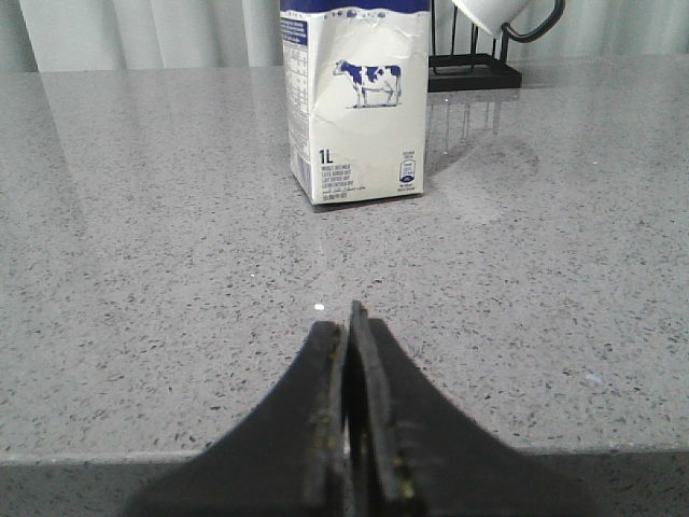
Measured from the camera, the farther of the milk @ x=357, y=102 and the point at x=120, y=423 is the milk @ x=357, y=102.
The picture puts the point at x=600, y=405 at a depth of 18.6 centimeters.
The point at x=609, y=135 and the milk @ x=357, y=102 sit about 24.9 centimeters from each other.
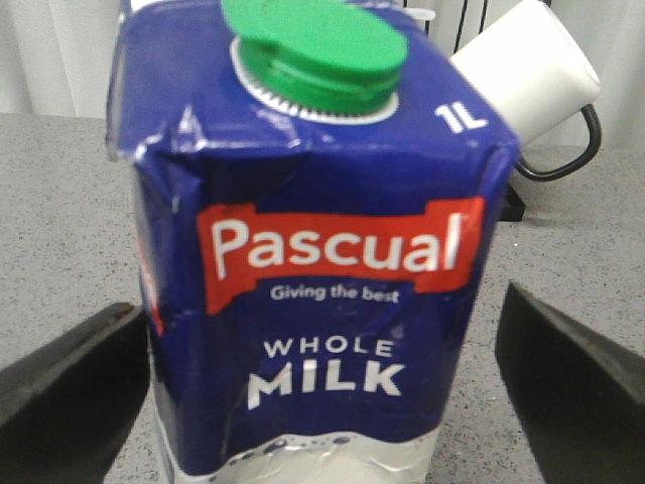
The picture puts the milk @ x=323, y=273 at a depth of 9.6 centimeters.
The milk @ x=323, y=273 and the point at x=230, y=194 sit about 2.5 centimeters from each other.
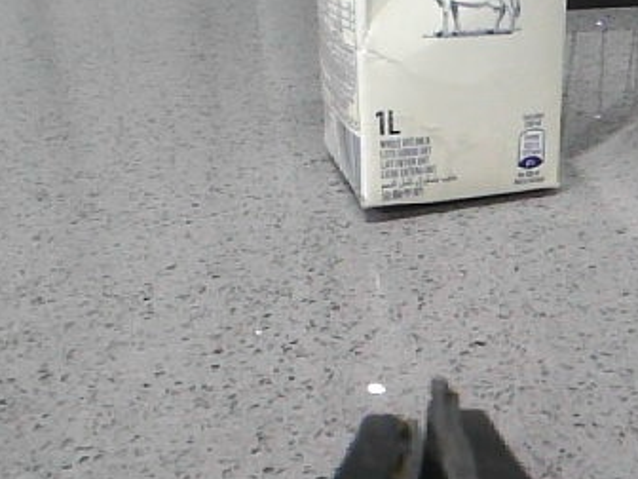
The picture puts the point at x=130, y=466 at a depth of 22.2 centimeters.
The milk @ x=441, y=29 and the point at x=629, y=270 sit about 9.7 centimeters from each other.
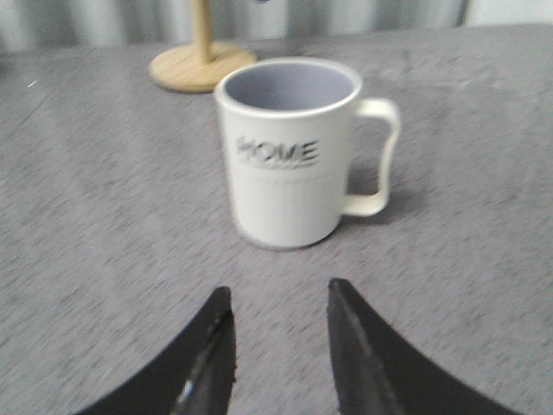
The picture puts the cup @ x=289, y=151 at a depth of 23.1 centimeters.
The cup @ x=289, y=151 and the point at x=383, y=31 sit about 49.3 centimeters from each other.
